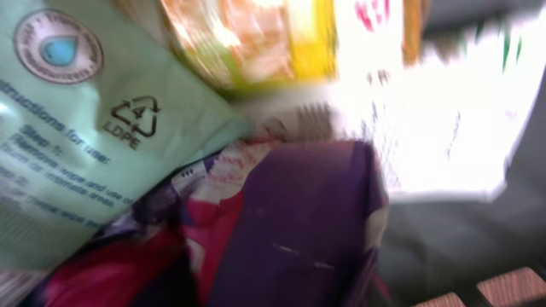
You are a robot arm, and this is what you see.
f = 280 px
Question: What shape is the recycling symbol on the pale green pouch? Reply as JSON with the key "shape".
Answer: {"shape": "triangle"}

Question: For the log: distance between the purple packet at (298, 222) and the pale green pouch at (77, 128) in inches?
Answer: 2.4 inches.

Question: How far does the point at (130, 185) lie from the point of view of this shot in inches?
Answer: 3.2 inches.

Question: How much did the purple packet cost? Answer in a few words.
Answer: Can't tell from the photo.

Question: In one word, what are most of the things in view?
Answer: Packets

